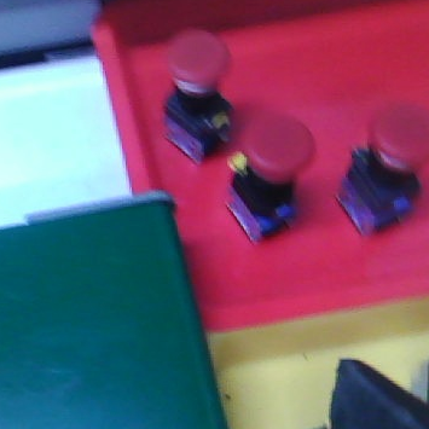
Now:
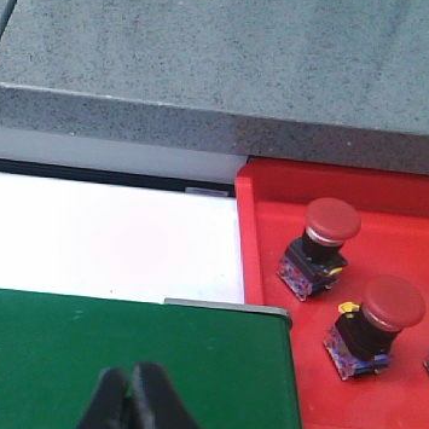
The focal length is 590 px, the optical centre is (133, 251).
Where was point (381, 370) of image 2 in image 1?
[290, 220]
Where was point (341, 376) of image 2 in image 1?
[251, 239]
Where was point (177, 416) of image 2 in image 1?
on the gripper
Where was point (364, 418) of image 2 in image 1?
[281, 278]
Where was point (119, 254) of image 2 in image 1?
out of view
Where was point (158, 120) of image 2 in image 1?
out of view
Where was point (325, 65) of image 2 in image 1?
out of view
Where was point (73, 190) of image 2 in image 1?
out of view
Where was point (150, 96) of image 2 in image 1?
out of view
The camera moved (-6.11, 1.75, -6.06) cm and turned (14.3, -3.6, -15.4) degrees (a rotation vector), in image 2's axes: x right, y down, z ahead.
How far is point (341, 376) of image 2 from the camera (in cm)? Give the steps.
In image 1: (251, 239)
Lens distortion: small
Without the rotation = (251, 239) rotated by (-14.3, 3.6, 15.4) degrees = (273, 427)
Parallax in x = 273 - 341 = -68 px
Pixels from centre = 273 - 133 = 140 px
Depth = (focal length × move right - pixels from centre × move ahead) / parallax = (590 × (-6.11) - 140 × (-6.06)) / (-68) = (-3604.9 - (-848.4)) / (-68) = -2756.5 / (-68) = 40.5 cm
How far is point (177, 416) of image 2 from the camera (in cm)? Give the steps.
In image 1: it moves with the camera, so can't triangulate
Depth by eye ≈ 9.2 cm
